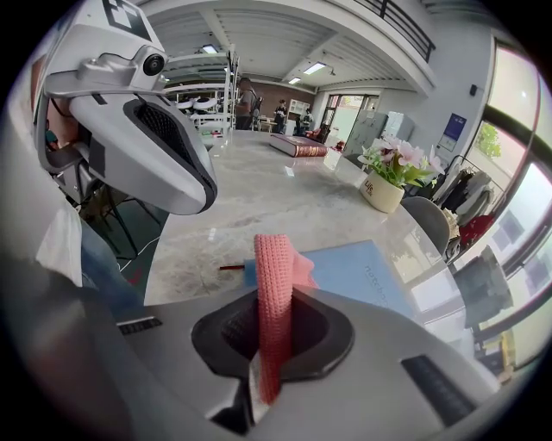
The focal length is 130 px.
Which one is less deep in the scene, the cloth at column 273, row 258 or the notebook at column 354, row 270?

The cloth

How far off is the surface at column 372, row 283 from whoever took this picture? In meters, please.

0.142 meters

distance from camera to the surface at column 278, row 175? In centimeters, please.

32.2 centimeters

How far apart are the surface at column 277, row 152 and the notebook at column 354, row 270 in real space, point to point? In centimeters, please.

45.6 centimeters

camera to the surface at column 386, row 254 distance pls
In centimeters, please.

19.5 centimeters

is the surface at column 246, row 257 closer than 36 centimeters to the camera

Yes

